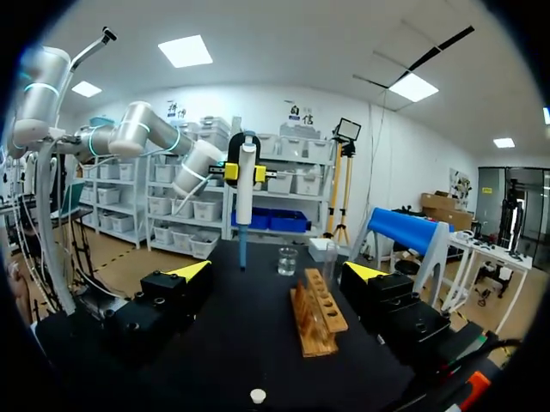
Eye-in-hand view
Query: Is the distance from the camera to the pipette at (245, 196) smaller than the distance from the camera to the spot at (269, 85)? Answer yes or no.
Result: Yes
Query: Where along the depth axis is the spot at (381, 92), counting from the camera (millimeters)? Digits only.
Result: 2071
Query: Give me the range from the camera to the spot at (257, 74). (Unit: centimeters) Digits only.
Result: 214.4
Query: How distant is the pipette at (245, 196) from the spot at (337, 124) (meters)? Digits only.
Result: 2.692
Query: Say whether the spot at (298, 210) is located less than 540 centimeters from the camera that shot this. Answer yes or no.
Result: Yes
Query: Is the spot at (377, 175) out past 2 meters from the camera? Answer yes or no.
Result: Yes
